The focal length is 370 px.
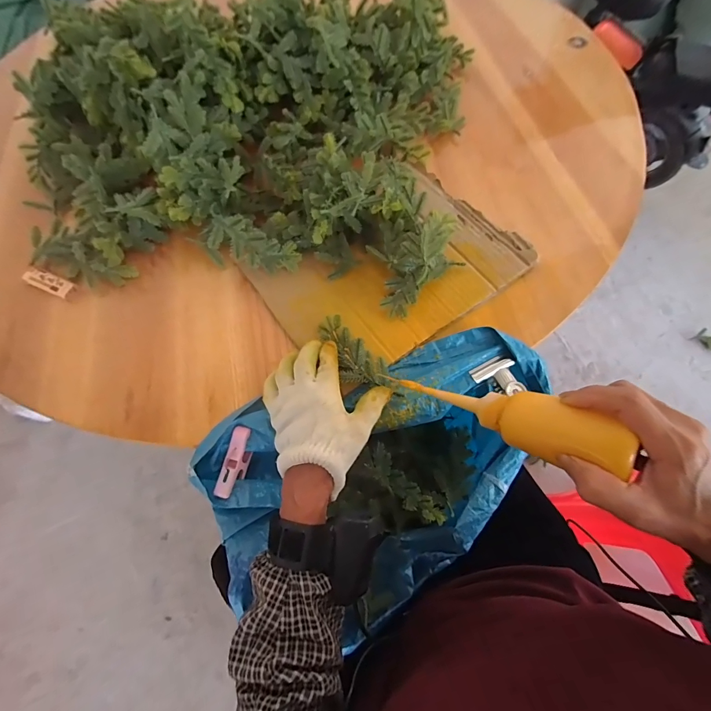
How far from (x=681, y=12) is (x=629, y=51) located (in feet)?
2.115

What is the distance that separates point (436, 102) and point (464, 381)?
0.429 meters

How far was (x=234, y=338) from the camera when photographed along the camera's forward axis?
43.3 centimetres

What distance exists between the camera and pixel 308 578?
0.976ft

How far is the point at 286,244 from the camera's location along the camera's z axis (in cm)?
44.2

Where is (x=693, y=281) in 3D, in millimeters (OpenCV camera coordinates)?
(1189, -261, 1286)

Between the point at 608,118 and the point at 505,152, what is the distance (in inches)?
6.96

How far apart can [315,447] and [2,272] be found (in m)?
0.502

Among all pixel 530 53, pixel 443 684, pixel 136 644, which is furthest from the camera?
pixel 136 644

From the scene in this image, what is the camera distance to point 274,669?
273 millimetres

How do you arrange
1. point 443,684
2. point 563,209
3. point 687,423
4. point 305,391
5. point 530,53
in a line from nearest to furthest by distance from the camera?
point 687,423, point 443,684, point 305,391, point 563,209, point 530,53

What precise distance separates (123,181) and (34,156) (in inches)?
6.16

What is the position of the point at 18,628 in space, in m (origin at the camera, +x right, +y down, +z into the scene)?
(-0.891, 0.721, 0.967)

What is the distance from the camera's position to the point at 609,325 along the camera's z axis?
1.214 metres

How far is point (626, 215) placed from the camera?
0.467 m

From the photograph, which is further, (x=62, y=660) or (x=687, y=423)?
(x=62, y=660)

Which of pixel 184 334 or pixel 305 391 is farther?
pixel 184 334

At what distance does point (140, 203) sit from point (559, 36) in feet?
2.444

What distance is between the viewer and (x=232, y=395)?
15.94 inches

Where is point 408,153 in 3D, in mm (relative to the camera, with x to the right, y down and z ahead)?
(75, -285, 518)

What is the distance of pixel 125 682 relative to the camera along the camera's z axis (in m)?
0.882

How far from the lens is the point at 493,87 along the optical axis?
0.596m

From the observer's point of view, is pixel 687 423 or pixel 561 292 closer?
pixel 687 423
